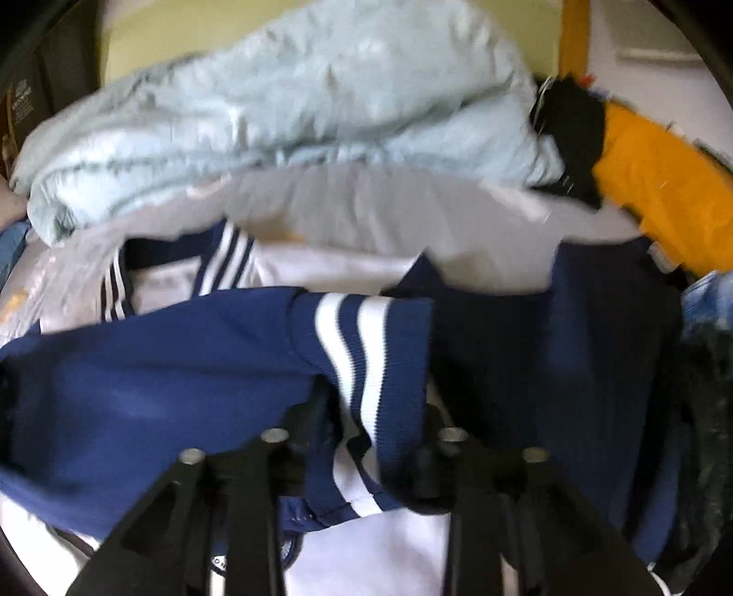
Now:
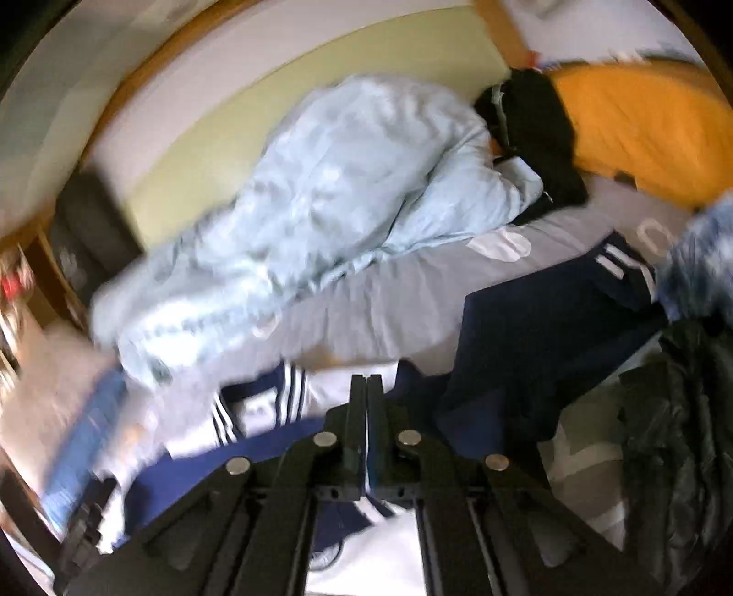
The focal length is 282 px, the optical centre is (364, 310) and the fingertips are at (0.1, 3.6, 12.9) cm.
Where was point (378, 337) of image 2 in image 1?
[364, 227]
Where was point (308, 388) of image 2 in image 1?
[252, 261]
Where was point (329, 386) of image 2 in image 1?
[284, 263]
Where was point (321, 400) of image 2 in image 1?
[268, 279]
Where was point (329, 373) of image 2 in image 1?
[287, 249]
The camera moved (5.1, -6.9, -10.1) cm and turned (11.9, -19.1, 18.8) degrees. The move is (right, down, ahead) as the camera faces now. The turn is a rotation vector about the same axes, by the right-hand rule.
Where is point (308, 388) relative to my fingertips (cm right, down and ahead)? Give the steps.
In image 1: (252, 261)
Lens distortion: too large to triangulate
Depth by eye: about 32.5 cm
Right of the camera: about -6.8 cm
Down from the camera: about 9.4 cm
Offset = (right, down, depth) - fingertips = (-6.8, 9.4, 32.5) - (0.1, 3.6, 12.9) = (-6.9, 5.8, 19.6) cm
If I closed now, would that point be between the fingertips? no
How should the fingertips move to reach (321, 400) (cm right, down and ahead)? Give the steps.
In image 1: (268, 279)
Lens distortion: small
Corrected for the turn = (268, 279) rotated by (-11.9, 19.1, -18.8) degrees = (369, 353)
Disparity in x = 369 - 321 = 48 px
Pixels from centre = 369 - 364 = 5 px
Depth = (focal length * move right - pixels from centre * move ahead) / disparity = (282 * 5.1 - 5 * (-10.1)) / 48 = (1438.2 - (-50.5)) / 48 = 1488.7 / 48 = 31.0 cm
Right of the camera: about -4.9 cm
Down from the camera: about 10.3 cm
Offset = (right, down, depth) - fingertips = (-4.9, 10.3, 31.0) - (0.1, 3.6, 12.9) = (-5.0, 6.7, 18.1) cm
If I closed now, would that point be between the fingertips? no
